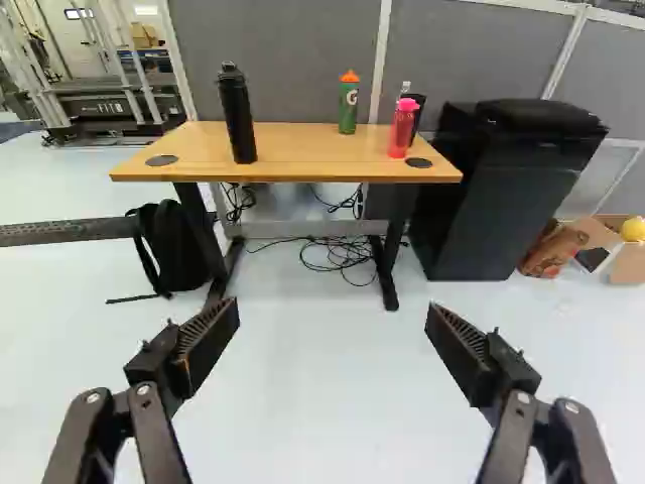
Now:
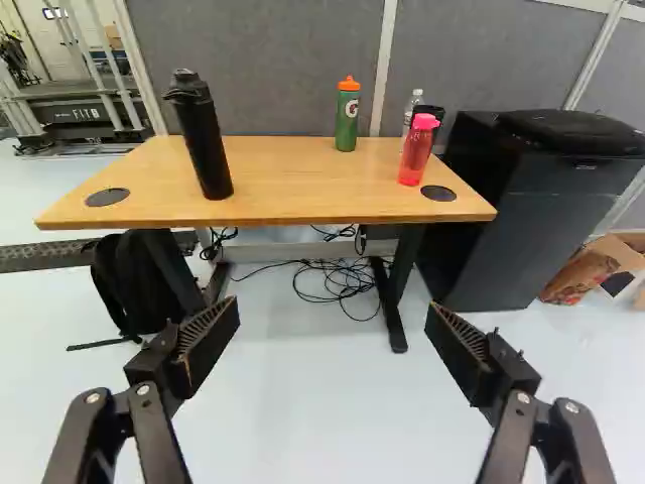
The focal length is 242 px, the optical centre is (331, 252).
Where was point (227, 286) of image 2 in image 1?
[243, 257]
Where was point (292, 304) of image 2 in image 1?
[299, 271]
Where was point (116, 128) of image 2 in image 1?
[138, 121]
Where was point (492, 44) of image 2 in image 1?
[473, 44]
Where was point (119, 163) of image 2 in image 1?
[164, 140]
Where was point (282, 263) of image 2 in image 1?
[291, 239]
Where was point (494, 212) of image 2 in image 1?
[460, 175]
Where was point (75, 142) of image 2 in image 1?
[98, 135]
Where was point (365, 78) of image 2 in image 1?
[364, 74]
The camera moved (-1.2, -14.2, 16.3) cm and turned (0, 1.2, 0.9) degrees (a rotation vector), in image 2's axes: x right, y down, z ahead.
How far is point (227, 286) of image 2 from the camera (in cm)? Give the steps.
Same point in image 1: (243, 257)
Lens distortion: small
With the camera's turn undone = (243, 257) rotated by (0, -1.2, -0.9) degrees = (237, 258)
Parallax in y = 258 - 286 = -28 px
Pixels from centre = 258 - 252 = 6 px
Depth = (focal length · move down - pixels from centre · move ahead) / parallax = (242 · (-14.2) - 6 · 16.3) / (-28) = (-3436.4 - 97.8) / (-28) = -3534.2 / (-28) = 126.2 cm
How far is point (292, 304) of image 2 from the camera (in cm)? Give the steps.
Same point in image 1: (299, 271)
Lens distortion: small
With the camera's turn undone = (299, 271) rotated by (0, -1.2, -0.9) degrees = (294, 272)
Parallax in y = 272 - 304 = -32 px
Pixels from centre = 272 - 252 = 20 px
Depth = (focal length · move down - pixels from centre · move ahead) / parallax = (242 · (-14.2) - 20 · 16.3) / (-32) = (-3436.4 - 326) / (-32) = -3762.4 / (-32) = 117.6 cm
